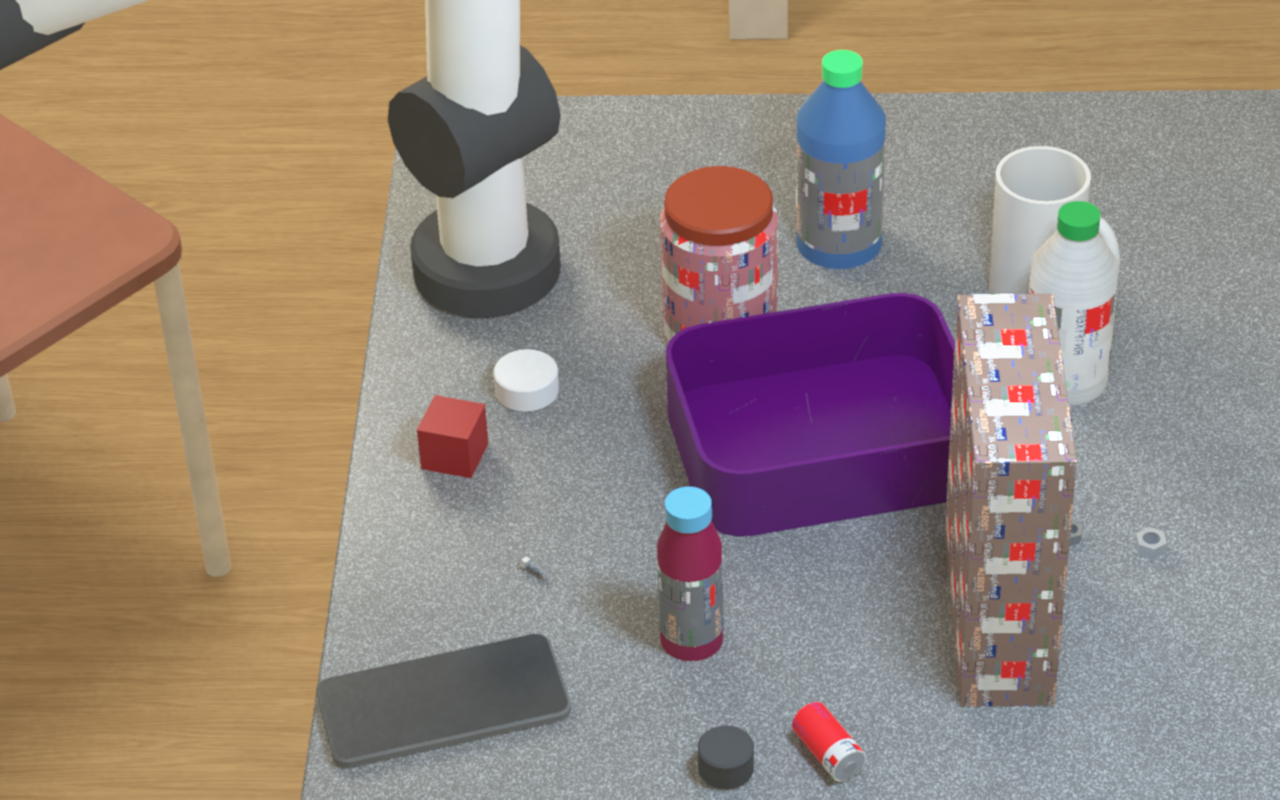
**Question:** So how far away from us is the bolt at pixel (x=532, y=567) in this picture?
**Answer:** 2.08 metres.

**Question:** Which of the two, the cylinder at pixel (x=725, y=757) or the spot at pixel (x=476, y=202), is further from the camera?
**Answer:** The spot at pixel (x=476, y=202).

**Question:** The spot at pixel (x=847, y=443) is how far from the camera?
**Answer:** 2.16 metres.

**Question:** Now find how far the battery at pixel (x=829, y=741) is from the bin at pixel (x=814, y=412).
**Answer:** 0.34 metres.

